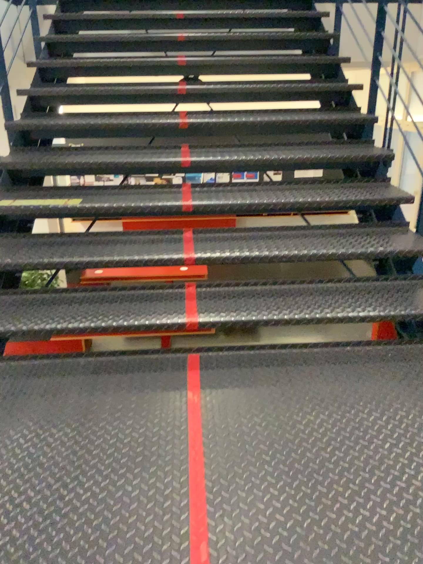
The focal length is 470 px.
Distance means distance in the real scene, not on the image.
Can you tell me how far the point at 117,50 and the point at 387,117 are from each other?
189 cm

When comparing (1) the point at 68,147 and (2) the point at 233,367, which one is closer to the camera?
(2) the point at 233,367

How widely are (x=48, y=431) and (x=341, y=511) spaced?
0.92 meters

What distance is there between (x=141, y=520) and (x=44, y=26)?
138 inches

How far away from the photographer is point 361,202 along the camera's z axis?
2.41 m

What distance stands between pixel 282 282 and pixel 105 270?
31.8 inches

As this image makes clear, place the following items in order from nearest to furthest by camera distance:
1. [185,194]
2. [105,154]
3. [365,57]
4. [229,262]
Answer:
[229,262] → [185,194] → [105,154] → [365,57]

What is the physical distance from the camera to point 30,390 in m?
1.74

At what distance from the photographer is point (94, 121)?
2926mm

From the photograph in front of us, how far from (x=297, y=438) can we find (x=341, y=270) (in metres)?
1.02

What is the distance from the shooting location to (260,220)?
7.75ft

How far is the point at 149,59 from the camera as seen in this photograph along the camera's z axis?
127 inches

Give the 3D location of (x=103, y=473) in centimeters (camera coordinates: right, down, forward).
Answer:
(-31, 57, 135)

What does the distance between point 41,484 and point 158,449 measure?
1.12 feet

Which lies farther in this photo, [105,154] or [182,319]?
[105,154]

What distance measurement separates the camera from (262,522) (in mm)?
1194

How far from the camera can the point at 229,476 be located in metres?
1.34

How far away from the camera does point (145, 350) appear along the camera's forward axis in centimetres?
196

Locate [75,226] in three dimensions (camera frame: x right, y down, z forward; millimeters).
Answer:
(-688, -248, 2379)

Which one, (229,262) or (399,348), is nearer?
(399,348)

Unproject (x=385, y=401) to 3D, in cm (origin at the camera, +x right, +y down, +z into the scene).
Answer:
(61, 44, 165)

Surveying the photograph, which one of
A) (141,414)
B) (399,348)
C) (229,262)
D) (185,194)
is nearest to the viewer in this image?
(141,414)

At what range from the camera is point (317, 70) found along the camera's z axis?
123 inches
